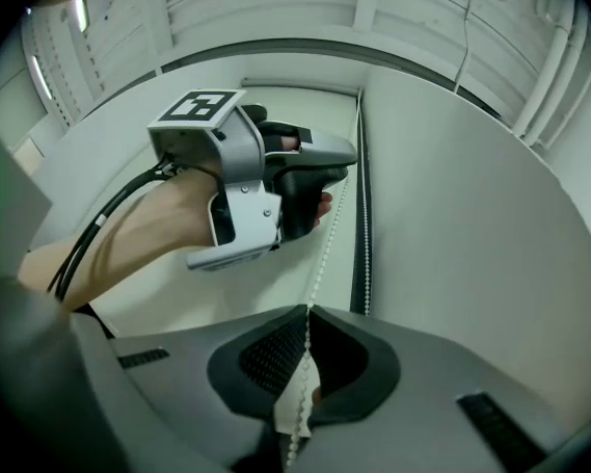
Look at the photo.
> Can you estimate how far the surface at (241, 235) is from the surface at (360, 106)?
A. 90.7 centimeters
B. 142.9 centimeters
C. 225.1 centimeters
A.
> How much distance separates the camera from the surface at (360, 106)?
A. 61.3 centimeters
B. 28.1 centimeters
A.
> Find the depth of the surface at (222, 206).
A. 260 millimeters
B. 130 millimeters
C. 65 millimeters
B.
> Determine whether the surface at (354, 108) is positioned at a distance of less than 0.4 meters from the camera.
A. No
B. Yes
A.
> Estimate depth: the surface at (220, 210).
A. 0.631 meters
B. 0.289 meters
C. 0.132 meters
C.
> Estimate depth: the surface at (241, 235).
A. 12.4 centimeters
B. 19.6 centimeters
A.
